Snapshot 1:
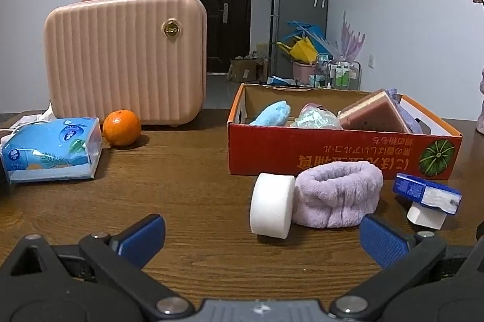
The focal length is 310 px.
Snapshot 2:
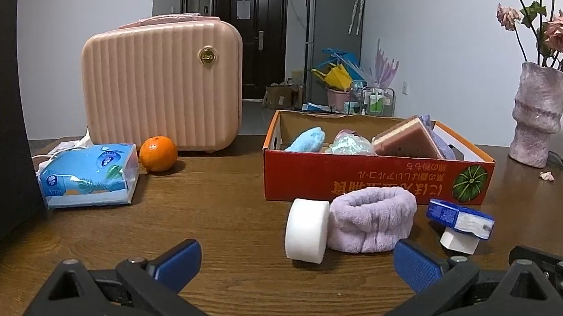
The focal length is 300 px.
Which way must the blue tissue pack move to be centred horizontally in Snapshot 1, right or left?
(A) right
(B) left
A
